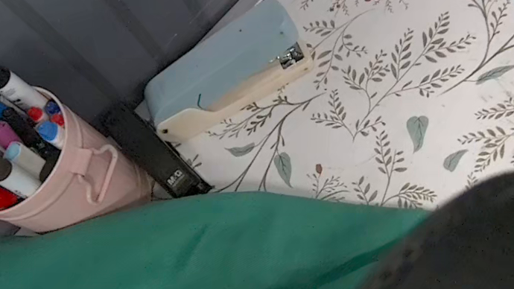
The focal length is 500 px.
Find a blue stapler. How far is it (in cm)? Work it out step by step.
Position in the image: (249, 59)
Endpoints: (153, 123), (296, 28)
Apparent size = √((296 - 153)² + (123 - 28)²) = 172 px
True size ≈ 14.3 cm
Depth = focal length × true size / apparent size = 500 × 14.3 / 172 = 41.6 cm
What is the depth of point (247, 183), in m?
0.437
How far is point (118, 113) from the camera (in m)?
0.430
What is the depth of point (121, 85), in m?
0.483
